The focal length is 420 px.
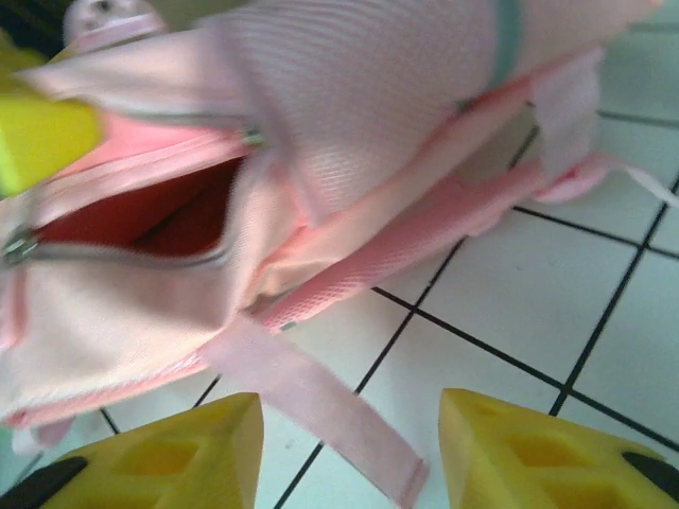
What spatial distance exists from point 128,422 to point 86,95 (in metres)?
0.272

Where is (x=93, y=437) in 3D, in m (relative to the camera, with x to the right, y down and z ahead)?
(-0.193, 0.141, 0.327)

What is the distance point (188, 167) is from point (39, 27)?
58.2cm

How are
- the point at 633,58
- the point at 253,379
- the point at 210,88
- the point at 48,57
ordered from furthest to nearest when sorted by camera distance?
the point at 48,57
the point at 633,58
the point at 253,379
the point at 210,88

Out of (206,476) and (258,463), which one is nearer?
(206,476)

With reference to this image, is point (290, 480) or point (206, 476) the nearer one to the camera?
point (206, 476)

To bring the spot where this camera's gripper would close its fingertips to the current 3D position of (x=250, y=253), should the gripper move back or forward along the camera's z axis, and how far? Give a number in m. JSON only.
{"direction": "forward", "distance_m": 0.064}

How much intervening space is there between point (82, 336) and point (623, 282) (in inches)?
10.80

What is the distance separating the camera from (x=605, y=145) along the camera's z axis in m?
0.291

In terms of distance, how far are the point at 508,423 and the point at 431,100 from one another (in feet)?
0.390

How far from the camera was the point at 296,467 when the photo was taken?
0.255 m

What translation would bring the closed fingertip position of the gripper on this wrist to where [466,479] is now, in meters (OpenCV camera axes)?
(0.021, 0.006, -0.018)

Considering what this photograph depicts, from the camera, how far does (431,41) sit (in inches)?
5.52

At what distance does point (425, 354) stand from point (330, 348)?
0.067 meters

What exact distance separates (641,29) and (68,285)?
1.428ft

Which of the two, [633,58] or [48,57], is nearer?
[633,58]

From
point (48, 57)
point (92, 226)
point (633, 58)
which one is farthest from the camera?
point (48, 57)

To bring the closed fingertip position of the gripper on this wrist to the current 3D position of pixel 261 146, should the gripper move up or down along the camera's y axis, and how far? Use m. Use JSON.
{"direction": "up", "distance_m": 0.072}

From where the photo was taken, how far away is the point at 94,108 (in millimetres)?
143

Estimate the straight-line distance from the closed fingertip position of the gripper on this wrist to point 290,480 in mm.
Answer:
191

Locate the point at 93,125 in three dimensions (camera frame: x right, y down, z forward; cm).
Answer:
(-8.6, -4.7, 14.6)

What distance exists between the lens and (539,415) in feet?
0.247

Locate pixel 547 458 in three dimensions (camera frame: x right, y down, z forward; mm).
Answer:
(36, 34, 72)

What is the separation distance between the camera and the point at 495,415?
2.98 inches

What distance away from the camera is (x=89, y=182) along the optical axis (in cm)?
15.7

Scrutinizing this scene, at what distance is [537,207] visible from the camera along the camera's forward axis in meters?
0.287

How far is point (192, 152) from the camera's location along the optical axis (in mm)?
149
